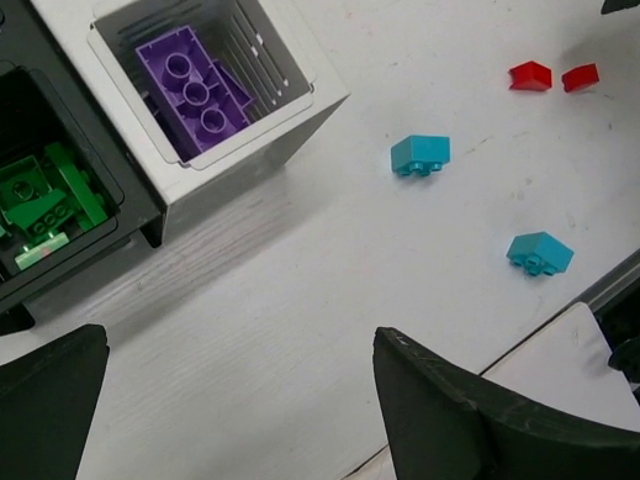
**Copying the photo's arrangement of the red lego at column 530, row 77 and the purple lego at column 194, row 98 onto a shelf, which side would the purple lego at column 194, row 98 occupy, left or right?**
left

**Sweeping the purple lego at column 194, row 98 away from the red lego at column 530, row 77 means moving it which way in the image, right or left?**
left

**Flicking between left and right images of a stereo camera here, which would appear to jump less: the red lego at column 530, row 77 or the purple lego at column 194, row 98?**
the red lego

